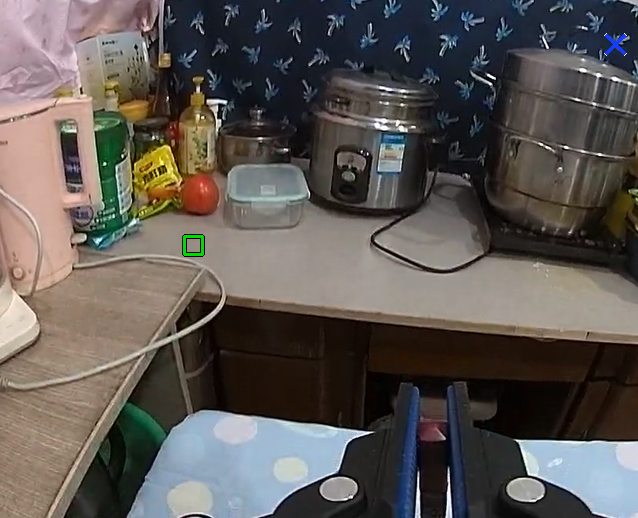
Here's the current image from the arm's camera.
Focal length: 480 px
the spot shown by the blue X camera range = 90.0 centimeters
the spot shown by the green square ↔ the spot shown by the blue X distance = 103.5 centimeters
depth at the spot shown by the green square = 80.1 centimeters
